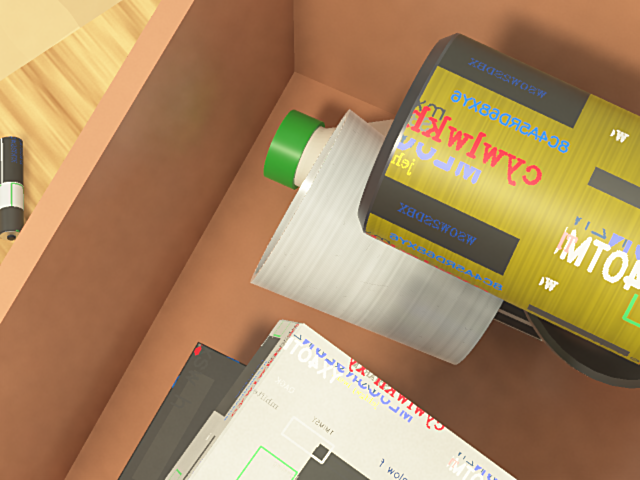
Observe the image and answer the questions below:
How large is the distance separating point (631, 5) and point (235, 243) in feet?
0.684

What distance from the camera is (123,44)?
0.828 m

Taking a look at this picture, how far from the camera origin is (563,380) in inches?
30.02

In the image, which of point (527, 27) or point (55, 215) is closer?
point (55, 215)

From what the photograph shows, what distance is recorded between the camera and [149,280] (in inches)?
29.10

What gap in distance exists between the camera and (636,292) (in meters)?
0.596

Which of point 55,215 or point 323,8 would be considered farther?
point 323,8

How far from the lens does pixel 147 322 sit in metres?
0.764

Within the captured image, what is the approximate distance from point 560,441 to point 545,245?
17.4cm

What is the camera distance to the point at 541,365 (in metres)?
0.765

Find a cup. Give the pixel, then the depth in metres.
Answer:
(363, 265), 0.671 metres

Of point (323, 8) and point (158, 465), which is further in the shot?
point (323, 8)

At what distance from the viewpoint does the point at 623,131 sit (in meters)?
0.607

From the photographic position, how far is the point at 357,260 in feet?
2.198

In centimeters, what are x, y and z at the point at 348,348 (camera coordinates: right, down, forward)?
(1.2, 4.4, 76.8)

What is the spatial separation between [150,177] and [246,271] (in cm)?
11.1

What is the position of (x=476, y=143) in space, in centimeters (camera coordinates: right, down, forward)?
(4.9, -3.0, 59.9)

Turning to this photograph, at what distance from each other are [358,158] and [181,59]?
7.2 cm
